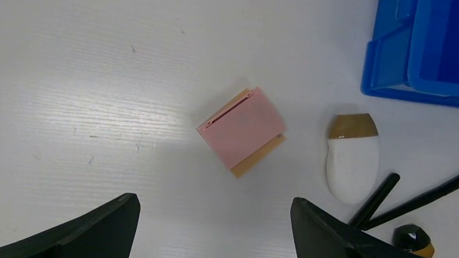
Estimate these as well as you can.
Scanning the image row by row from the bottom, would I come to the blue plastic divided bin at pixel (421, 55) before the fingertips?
nope
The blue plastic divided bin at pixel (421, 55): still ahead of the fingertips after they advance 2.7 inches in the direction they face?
yep
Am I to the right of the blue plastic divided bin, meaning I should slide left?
nope
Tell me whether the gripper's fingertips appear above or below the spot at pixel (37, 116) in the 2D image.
below
